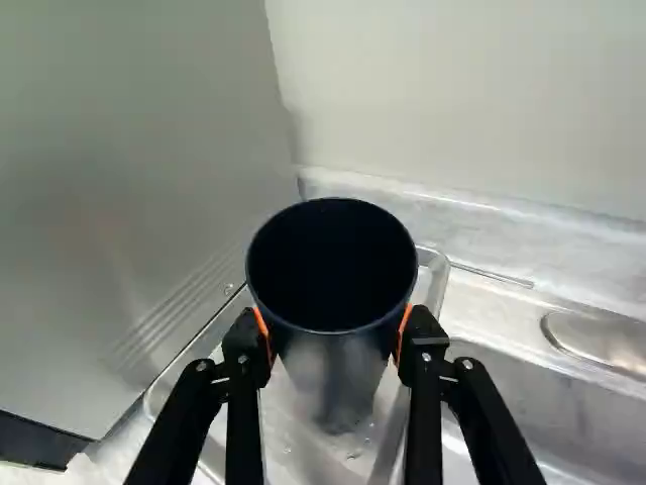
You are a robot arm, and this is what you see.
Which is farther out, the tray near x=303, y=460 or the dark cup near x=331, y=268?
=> The more distant is the tray.
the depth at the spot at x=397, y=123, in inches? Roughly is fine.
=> It's 12 in away.
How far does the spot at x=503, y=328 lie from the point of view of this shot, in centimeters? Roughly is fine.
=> 28 cm, roughly.
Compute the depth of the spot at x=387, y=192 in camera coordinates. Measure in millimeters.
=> 354 mm, roughly.
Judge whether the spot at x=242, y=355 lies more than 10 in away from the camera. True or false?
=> false
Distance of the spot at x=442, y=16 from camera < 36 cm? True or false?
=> true
